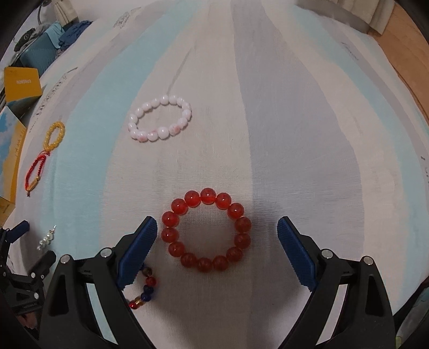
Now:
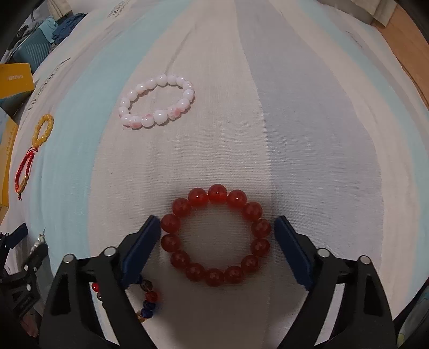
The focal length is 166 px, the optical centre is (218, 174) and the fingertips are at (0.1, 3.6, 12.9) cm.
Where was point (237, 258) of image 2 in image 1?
[223, 249]
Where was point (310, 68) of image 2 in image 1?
[297, 85]
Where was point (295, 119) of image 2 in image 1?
[278, 134]
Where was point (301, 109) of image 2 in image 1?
[284, 125]
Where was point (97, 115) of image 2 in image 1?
[108, 128]
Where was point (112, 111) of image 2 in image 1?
[122, 125]
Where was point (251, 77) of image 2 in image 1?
[241, 98]
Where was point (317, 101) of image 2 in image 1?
[301, 116]
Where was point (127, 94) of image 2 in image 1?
[135, 111]
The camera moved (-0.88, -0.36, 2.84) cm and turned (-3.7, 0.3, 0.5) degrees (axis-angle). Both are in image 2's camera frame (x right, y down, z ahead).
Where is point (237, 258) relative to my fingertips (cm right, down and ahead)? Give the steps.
Match in image 1: (223, 249)
Lens distortion: significant, but it mostly cancels in the depth
With the camera's turn undone = (223, 249) rotated by (3.7, -0.3, -0.5) degrees = (223, 236)
Shift in y = 236 − 258 = -22 px
Pixels from centre = 236 − 174 = 62 px
Depth = (focal length × move down − pixels from centre × move ahead) ÷ shift = (166 × (-0.36) − 62 × 2.84) ÷ (-22) = (-59.76 − 176.08) ÷ (-22) = -235.84 ÷ (-22) = 10.7 cm
Right of the camera ≈ 1.3 cm
Down from the camera ≈ 6.0 cm
From the fingertips = (right, down, depth) − fingertips = (1.3, 6.0, 10.7) − (0.1, 3.6, 12.9) = (1.2, 2.4, -2.2) cm
Between the fingers? maybe
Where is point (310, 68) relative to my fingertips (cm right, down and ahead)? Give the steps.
Match in image 1: (297, 85)
Lens distortion: too large to triangulate
Estimated depth ≈ 16.8 cm
Right of the camera ≈ 12.6 cm
Down from the camera ≈ -14.7 cm
From the fingertips = (right, down, depth) − fingertips = (12.6, -14.7, 16.8) − (0.1, 3.6, 12.9) = (12.5, -18.3, 3.9) cm
Between the fingers? no
